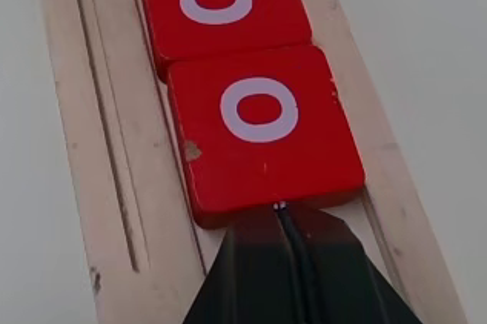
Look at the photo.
The real-world width of the block @ (263, 132) is close to 3.0 centimetres.
